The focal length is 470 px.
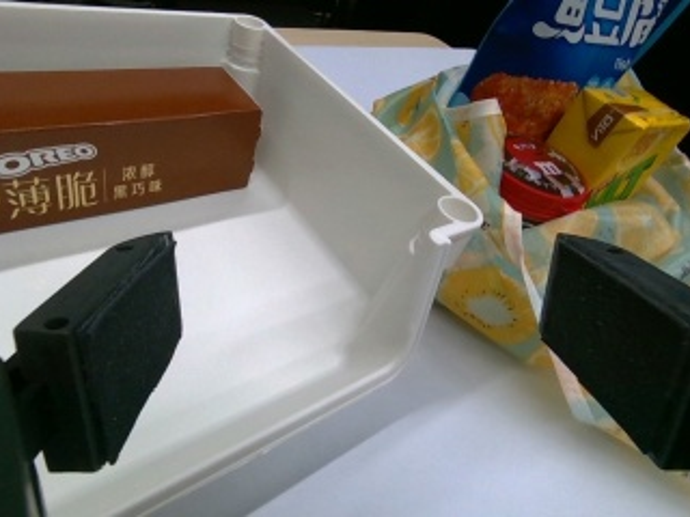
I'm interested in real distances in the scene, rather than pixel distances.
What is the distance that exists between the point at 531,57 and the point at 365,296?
153 millimetres

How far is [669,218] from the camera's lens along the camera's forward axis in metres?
0.290

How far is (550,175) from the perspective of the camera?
0.244 meters

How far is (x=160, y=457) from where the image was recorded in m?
0.165

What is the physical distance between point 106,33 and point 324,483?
0.758 ft

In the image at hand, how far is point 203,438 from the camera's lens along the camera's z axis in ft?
0.571

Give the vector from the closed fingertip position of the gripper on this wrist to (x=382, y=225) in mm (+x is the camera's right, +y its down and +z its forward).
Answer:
(11, -18, 114)

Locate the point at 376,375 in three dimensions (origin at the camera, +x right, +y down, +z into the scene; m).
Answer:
(0.012, 0.047, 0.186)

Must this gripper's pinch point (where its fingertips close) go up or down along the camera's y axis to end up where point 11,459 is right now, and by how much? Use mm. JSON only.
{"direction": "down", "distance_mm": 20}

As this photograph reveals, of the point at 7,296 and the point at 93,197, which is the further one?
the point at 93,197

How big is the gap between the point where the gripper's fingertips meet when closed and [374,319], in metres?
0.096

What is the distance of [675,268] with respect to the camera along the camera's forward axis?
0.232 metres

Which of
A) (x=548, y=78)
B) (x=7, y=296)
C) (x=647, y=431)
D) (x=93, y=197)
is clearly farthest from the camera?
(x=548, y=78)

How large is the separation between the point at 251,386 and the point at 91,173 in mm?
124

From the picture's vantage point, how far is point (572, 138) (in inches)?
10.62

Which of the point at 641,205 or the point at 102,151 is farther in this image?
the point at 641,205

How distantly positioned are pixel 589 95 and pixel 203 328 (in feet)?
0.775

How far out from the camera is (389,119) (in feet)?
0.923

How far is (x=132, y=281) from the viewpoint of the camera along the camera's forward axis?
0.258ft

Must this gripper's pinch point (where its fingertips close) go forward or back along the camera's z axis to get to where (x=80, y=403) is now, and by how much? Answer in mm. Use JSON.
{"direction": "back", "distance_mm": 46}

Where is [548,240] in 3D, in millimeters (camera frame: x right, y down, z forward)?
(100, -9, 233)

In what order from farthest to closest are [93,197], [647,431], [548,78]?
[548,78]
[93,197]
[647,431]

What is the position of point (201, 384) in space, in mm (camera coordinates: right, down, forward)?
(-59, 52, 189)

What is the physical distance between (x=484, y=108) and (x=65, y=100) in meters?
0.190

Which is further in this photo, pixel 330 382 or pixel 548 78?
pixel 548 78

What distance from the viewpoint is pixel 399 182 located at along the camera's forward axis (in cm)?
21.2

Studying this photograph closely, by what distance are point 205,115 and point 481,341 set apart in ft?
0.607
